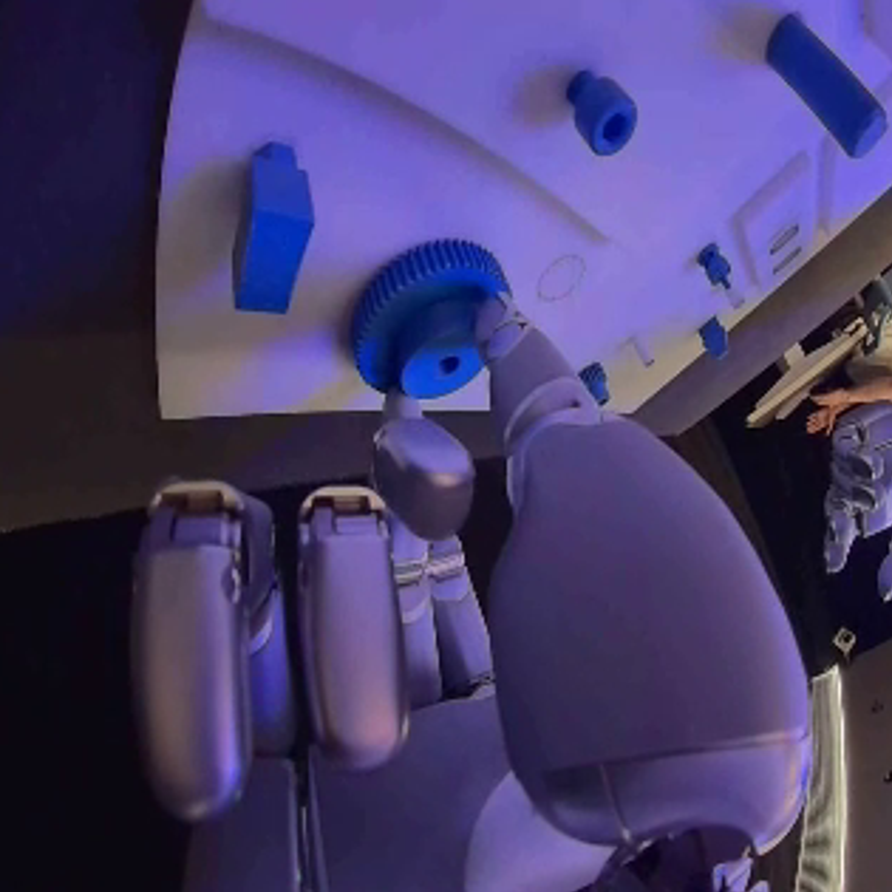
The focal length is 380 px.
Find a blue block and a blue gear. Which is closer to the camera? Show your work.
Blue block: pixel (273, 230), depth ≈ 5.8 cm
Blue gear: pixel (414, 324), depth ≈ 11.5 cm
Depths: 5.8 < 11.5
Closer to the camera: blue block
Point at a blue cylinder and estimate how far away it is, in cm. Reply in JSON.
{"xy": [604, 117], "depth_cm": 6.5}
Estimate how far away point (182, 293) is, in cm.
7.8
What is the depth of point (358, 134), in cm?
7.2
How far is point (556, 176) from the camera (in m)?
0.09
